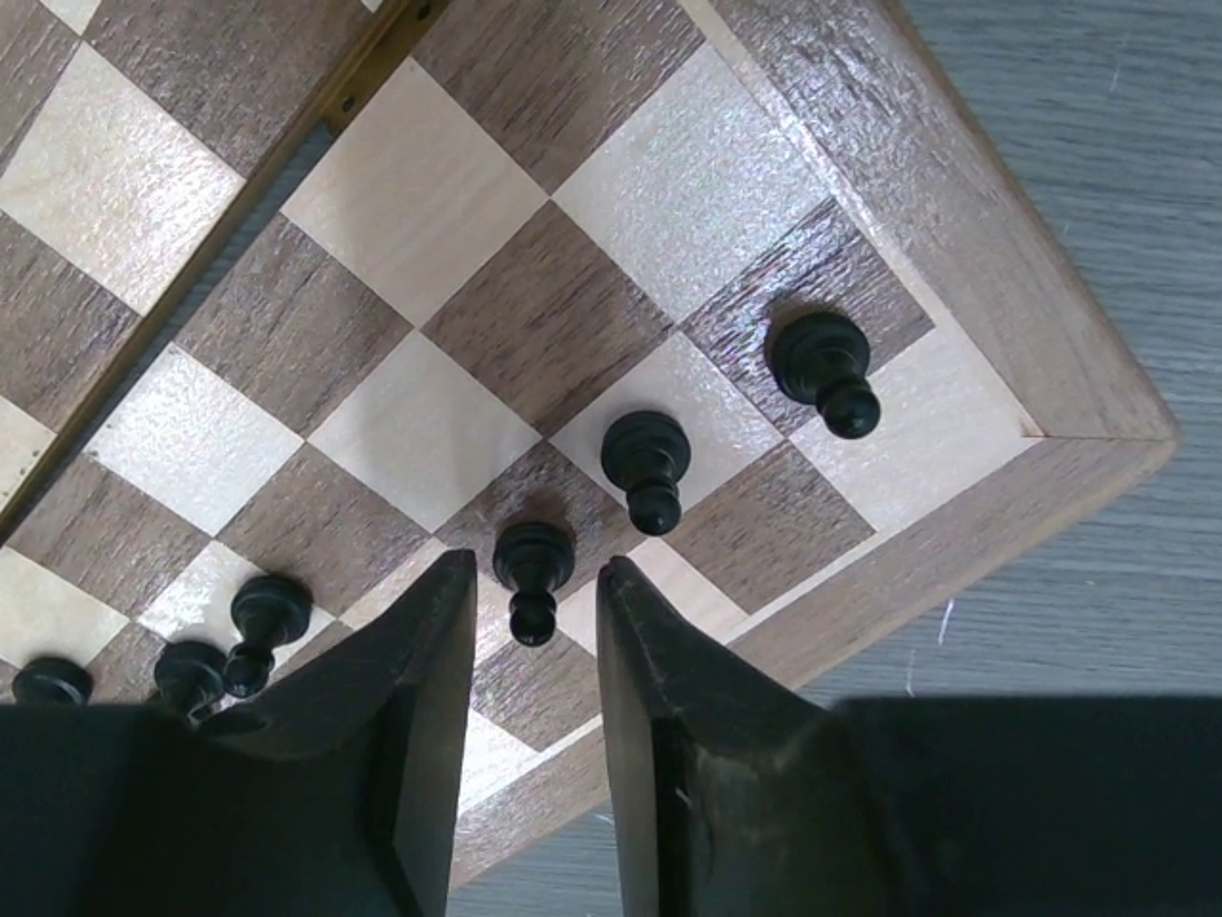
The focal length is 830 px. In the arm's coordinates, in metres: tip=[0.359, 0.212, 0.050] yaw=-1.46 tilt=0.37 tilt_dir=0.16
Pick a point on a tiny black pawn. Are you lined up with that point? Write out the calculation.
Tiny black pawn: pixel (531, 562)
Going straight down, the gripper lands at: (530, 568)
Gap right in the picture ≈ 0.001 m
Gap up in the picture ≈ 0.000 m
Picture right, in the arm's axes = (cos(yaw), sin(yaw)) = (cos(-1.46), sin(-1.46)) = (0.111, -0.994)
Picture up, in the arm's axes = (-sin(yaw), cos(yaw)) = (0.994, 0.111)
Move = gap right × picture right + gap up × picture up = 0.001 × (0.111, -0.994) + 0.000 × (0.994, 0.111) = (0.000, -0.001) m
Target = tip + move = (0.359, 0.212) + (0.000, -0.001) = (0.359, 0.211) m
Distance to move = √(0.000² + (-0.001)²) = 0.001 m
Lined up (within 0.02 m)? 0.001 < 0.02, so yes
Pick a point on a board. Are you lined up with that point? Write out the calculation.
Board: pixel (701, 167)
Going straight down, the gripper lands at: (530, 568)
Gap right in the picture ≈ 0.026 m
Gap up in the picture ≈ 0.068 m
Picture right, in the arm's axes = (cos(yaw), sin(yaw)) = (cos(-1.46), sin(-1.46)) = (0.111, -0.994)
Picture up, in the arm's axes = (-sin(yaw), cos(yaw)) = (0.994, 0.111)
Move = gap right × picture right + gap up × picture up = 0.026 × (0.111, -0.994) + 0.068 × (0.994, 0.111) = (0.070, -0.018) m
Target = tip + move = (0.359, 0.212) + (0.070, -0.018) = (0.429, 0.194) m
Distance to move = √(0.070² + (-0.018)²) = 0.072 m
Lined up (within 0.02 m)? 0.072 ≥ 0.02, so no
